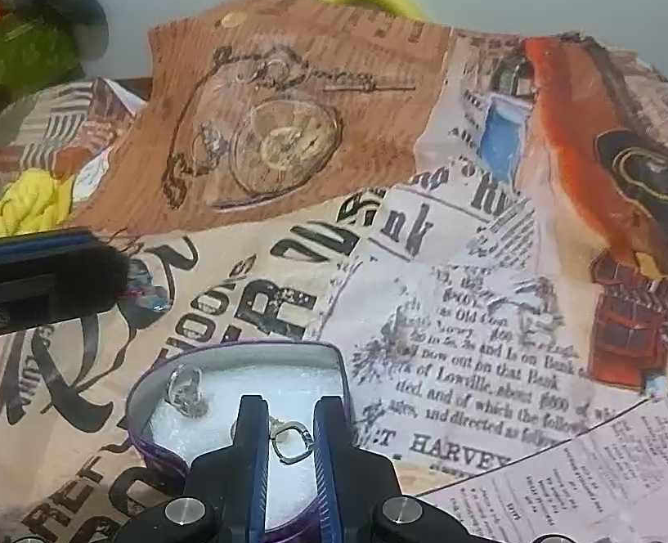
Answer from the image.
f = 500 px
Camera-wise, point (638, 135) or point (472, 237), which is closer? point (472, 237)
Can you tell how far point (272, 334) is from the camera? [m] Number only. 0.278
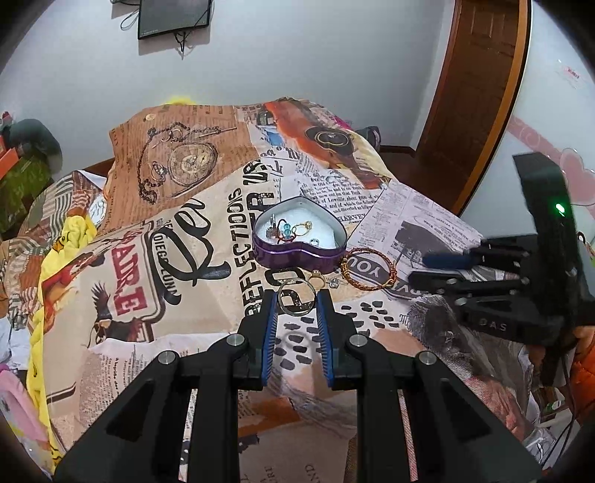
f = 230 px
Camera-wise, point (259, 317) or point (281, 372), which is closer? point (259, 317)
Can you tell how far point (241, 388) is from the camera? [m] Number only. 0.065
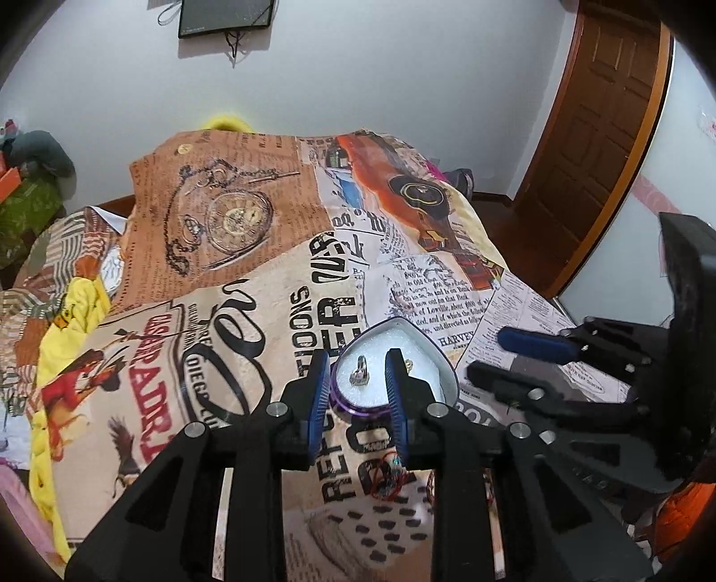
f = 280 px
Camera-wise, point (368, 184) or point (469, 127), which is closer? point (368, 184)
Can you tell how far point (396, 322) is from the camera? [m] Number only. 0.247
